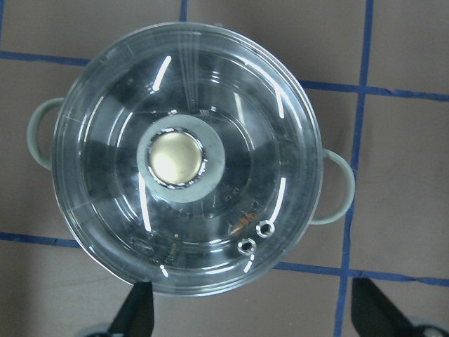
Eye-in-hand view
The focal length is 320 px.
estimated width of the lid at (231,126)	250 millimetres
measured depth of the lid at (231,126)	348 millimetres
